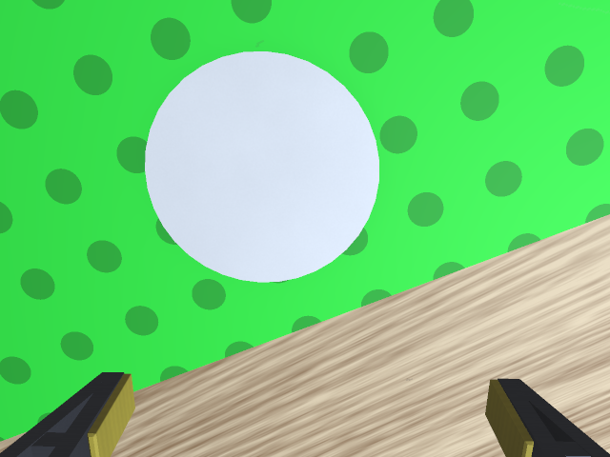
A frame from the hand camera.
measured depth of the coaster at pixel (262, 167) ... 19.8 cm.
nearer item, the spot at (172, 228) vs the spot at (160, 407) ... The spot at (172, 228).
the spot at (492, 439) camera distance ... 24.3 cm.
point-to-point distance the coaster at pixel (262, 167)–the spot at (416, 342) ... 10.4 cm.
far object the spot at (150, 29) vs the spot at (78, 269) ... The spot at (78, 269).
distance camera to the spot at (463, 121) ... 19.6 cm.
